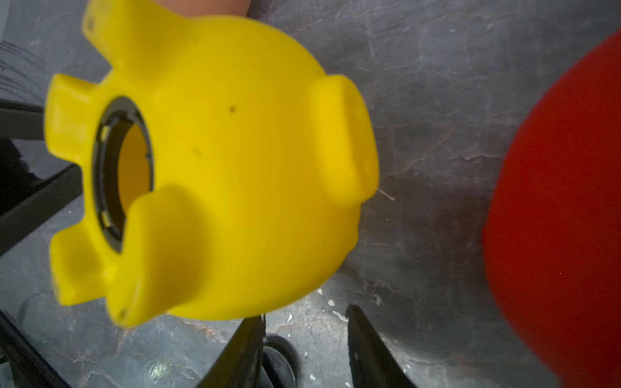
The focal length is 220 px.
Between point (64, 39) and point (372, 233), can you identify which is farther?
point (64, 39)

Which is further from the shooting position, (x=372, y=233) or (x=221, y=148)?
(x=372, y=233)

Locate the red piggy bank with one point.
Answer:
(564, 201)

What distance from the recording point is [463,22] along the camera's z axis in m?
0.120

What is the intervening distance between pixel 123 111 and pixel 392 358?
11.4cm

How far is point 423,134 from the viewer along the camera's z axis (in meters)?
0.123

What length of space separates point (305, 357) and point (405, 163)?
0.127 metres

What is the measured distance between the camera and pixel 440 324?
0.114 metres

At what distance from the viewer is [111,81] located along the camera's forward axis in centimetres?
7.1

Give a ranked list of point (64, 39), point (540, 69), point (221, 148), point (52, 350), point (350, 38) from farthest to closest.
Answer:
point (64, 39)
point (52, 350)
point (350, 38)
point (540, 69)
point (221, 148)

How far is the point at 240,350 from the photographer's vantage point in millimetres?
68

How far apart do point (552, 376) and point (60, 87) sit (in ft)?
0.778

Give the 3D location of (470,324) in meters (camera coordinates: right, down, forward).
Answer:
(0.085, 0.062, 0.110)

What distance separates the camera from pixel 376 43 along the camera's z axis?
13.5 cm

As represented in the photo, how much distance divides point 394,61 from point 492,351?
15.3 cm

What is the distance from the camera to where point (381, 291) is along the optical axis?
12.5 centimetres

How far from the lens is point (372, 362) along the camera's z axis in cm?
6.4

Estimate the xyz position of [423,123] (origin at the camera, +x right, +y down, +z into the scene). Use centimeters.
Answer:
(6.8, -3.7, 12.3)

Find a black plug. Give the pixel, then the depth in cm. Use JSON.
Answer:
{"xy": [280, 356], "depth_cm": 14.1}
